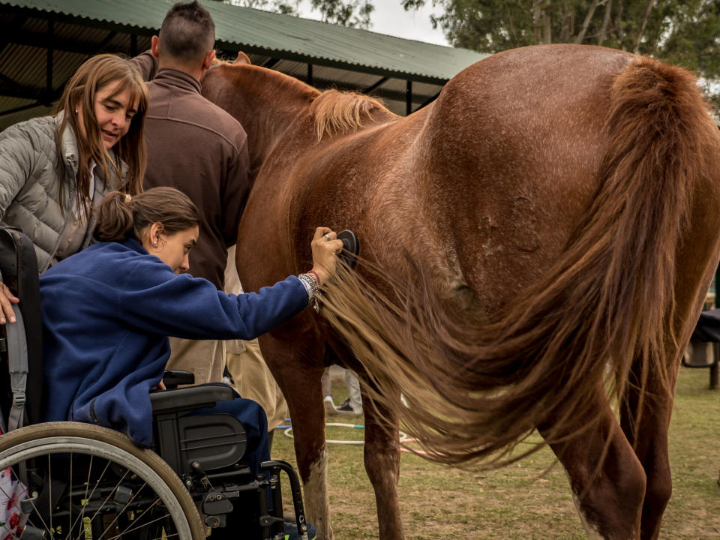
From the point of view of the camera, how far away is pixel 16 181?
1.98 m

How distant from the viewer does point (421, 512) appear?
11.3 ft

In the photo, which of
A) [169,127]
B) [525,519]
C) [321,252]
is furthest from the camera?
[525,519]

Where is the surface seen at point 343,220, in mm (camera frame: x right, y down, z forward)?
(-56, -160, 2300)

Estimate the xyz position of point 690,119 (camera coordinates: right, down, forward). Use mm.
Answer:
(796, -363, 1761)

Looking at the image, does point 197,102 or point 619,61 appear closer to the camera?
point 619,61

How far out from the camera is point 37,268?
66.2 inches

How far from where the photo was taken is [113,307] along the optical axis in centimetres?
175

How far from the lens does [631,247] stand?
169cm

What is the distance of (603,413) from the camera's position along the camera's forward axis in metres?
1.83

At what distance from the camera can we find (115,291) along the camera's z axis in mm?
1741

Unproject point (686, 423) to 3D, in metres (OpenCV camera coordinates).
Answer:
(2.78, 1.31, 6.22)

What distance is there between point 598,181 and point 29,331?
1.43 m

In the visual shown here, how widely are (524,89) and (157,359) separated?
1200mm

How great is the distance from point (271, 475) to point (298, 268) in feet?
2.94

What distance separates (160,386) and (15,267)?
56 cm

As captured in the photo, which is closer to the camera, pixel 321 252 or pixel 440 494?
pixel 321 252

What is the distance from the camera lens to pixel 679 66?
6.38 feet

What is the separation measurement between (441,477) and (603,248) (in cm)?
279

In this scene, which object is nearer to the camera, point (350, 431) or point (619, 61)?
point (619, 61)

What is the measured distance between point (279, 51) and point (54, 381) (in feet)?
23.6

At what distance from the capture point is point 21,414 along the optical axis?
1.65 m

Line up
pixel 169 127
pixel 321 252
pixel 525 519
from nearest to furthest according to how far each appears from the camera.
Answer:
pixel 321 252
pixel 169 127
pixel 525 519
